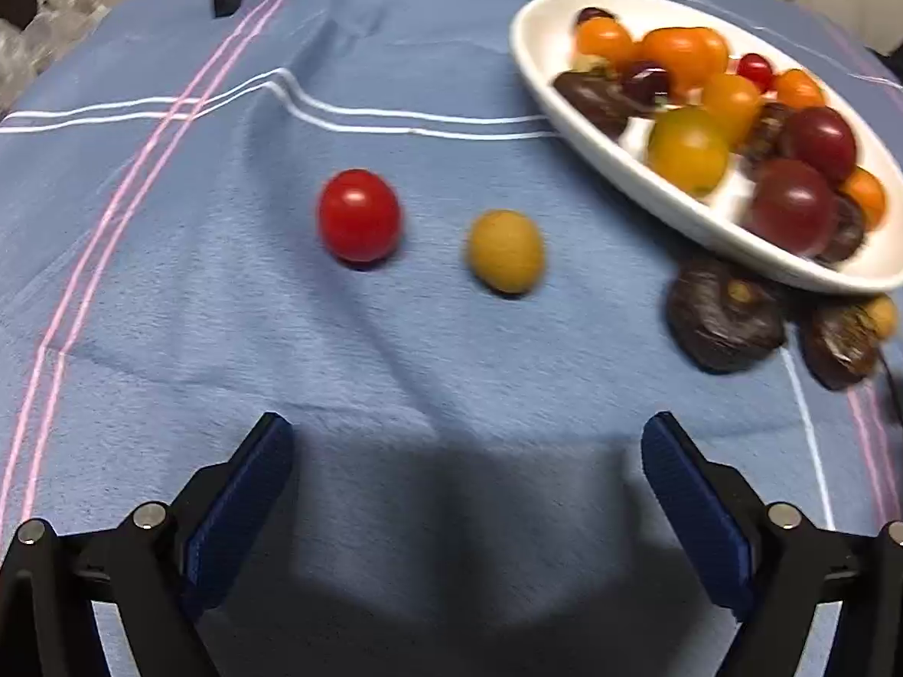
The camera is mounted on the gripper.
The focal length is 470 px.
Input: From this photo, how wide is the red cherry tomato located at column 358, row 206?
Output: 2.7 centimeters
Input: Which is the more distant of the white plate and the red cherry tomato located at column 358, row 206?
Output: The white plate
